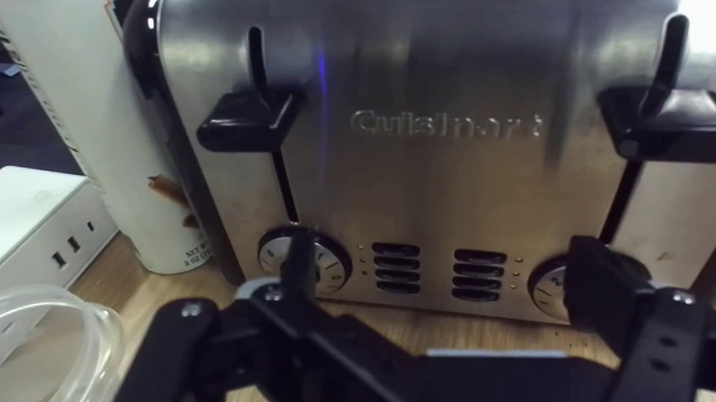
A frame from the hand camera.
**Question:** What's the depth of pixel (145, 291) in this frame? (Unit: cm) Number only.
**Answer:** 29.4

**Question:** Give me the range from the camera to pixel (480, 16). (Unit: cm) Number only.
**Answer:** 14.9

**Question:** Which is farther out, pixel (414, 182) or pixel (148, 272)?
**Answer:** pixel (148, 272)

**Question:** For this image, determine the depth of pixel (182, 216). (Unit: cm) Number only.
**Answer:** 27.6

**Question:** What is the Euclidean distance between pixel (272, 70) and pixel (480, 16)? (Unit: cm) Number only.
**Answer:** 7.4

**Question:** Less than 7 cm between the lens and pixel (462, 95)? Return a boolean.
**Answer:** False

